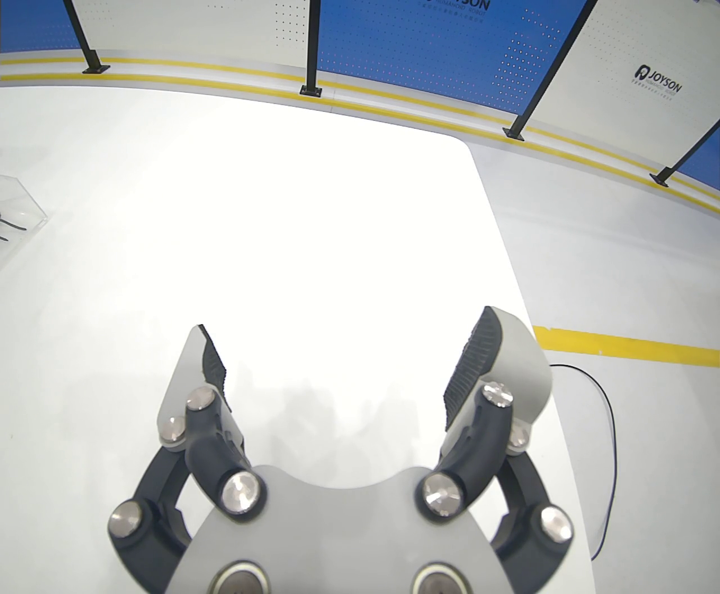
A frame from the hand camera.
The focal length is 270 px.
real distance the point at [188, 195] to the point at [149, 268]: 92 mm
the point at [555, 37] distance to camera: 1420 mm
the point at [638, 376] depth: 1157 mm
